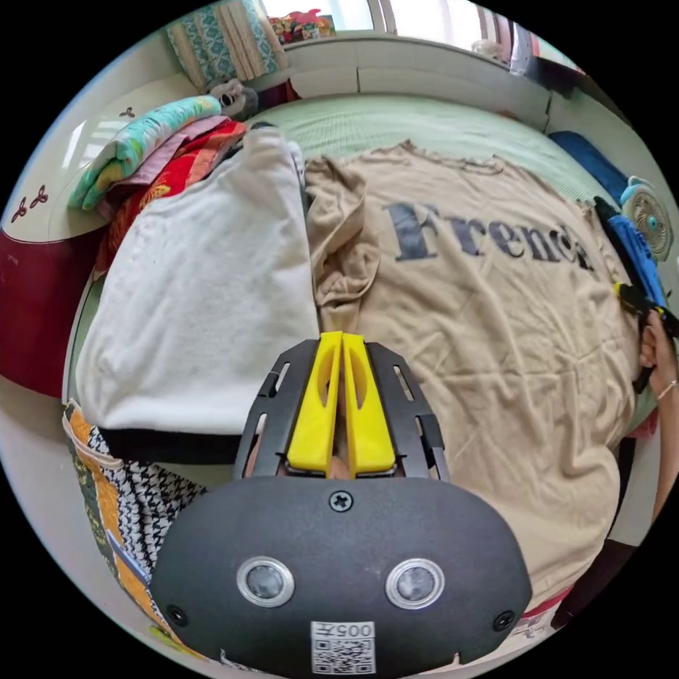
The spot at pixel (341, 235) has a depth from the camera of 20.1 cm.
The spot at pixel (455, 348) lies at roughly 17.4 cm from the camera.
The depth of the spot at pixel (519, 414) is 14.2 cm.
The vector from the spot at pixel (406, 306) to the spot at pixel (510, 253) has a length of 17.8 cm.
The distance from the camera to the spot at pixel (288, 287) is 15.7 cm.
Between the spot at pixel (390, 202) and the spot at pixel (406, 306), the one more in the foreground is the spot at pixel (406, 306).
Measured point to point, the spot at pixel (288, 287) and the spot at pixel (390, 202) are 19.1 cm apart.
